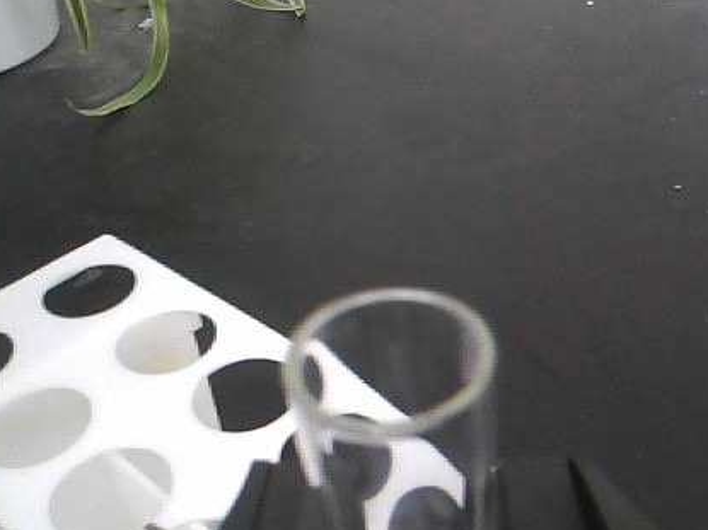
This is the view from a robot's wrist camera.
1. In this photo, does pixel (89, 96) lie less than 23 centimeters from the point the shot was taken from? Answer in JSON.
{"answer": false}
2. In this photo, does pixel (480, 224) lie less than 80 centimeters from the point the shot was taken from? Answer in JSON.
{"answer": true}
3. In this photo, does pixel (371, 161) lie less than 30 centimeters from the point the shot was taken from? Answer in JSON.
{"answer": false}
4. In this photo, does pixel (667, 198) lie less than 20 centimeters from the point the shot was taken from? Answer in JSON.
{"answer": false}
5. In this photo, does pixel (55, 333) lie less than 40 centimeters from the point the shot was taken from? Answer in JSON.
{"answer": true}
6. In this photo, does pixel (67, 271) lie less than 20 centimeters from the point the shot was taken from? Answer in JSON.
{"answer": false}
